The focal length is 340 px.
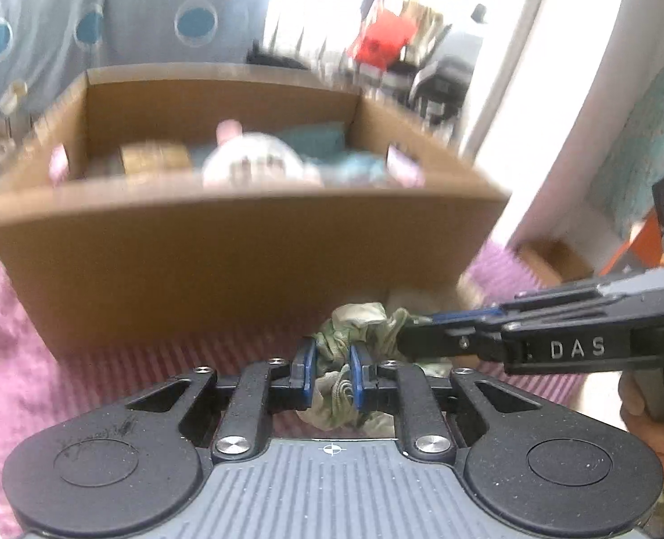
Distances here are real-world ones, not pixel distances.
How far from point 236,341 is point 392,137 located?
11.99 inches

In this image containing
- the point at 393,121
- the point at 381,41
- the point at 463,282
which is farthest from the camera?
the point at 381,41

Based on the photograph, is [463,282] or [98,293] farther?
[463,282]

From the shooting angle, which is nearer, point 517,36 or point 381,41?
point 517,36

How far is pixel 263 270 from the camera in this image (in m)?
0.189

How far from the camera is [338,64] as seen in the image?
161.3 centimetres

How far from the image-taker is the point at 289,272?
0.201 m

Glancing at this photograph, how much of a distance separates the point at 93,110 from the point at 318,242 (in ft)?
1.011

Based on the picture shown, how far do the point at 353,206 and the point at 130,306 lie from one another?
0.136 m

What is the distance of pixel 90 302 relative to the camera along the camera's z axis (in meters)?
0.143

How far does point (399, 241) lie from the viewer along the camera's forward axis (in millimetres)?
229

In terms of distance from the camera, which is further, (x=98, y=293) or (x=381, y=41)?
(x=381, y=41)

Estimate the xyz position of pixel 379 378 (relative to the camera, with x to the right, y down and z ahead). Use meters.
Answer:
(0.014, 0.033, 0.098)

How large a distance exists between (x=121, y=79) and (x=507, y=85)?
1040mm

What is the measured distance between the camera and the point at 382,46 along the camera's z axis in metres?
1.147

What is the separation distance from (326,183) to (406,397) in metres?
0.122

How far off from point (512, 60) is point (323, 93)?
808mm

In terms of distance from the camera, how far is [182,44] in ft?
3.805

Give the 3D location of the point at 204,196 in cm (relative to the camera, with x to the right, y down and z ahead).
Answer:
(-5.6, -3.2, 13.9)

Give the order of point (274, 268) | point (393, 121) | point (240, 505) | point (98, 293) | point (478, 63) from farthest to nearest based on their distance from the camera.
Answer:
point (478, 63) > point (393, 121) > point (274, 268) > point (98, 293) > point (240, 505)

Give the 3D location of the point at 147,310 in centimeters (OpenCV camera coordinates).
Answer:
(-10.3, 2.3, 16.7)

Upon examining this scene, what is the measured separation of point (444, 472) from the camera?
0.170 ft

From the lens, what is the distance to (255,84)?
0.350 meters
